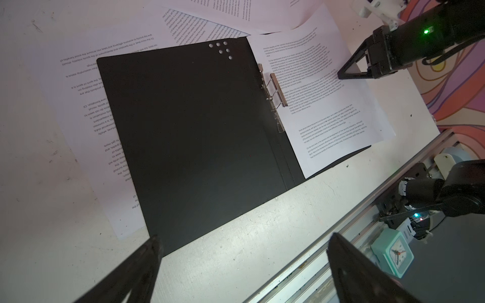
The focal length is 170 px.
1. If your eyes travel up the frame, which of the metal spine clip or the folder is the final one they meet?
the metal spine clip
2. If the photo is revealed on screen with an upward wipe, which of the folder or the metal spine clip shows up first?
the folder
